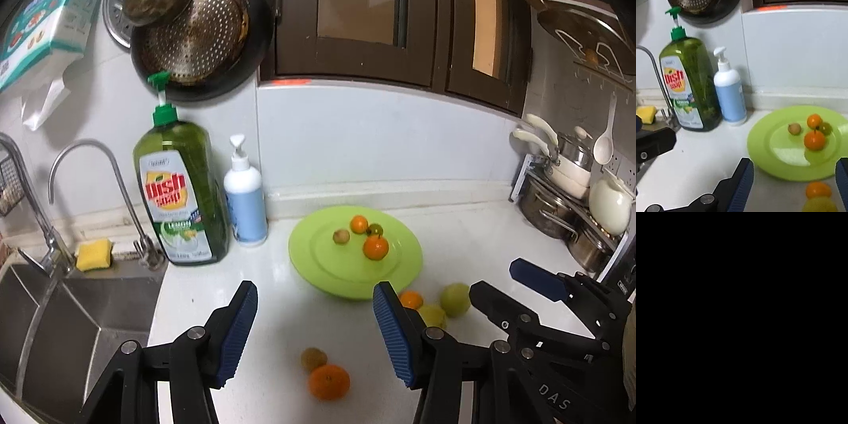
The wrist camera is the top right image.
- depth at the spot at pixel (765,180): 31.8 centimetres
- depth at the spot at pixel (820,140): 32.4 centimetres
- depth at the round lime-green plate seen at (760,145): 37.6 centimetres
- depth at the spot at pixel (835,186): 26.9 centimetres
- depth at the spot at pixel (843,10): 32.6 centimetres
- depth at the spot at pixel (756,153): 35.7 centimetres
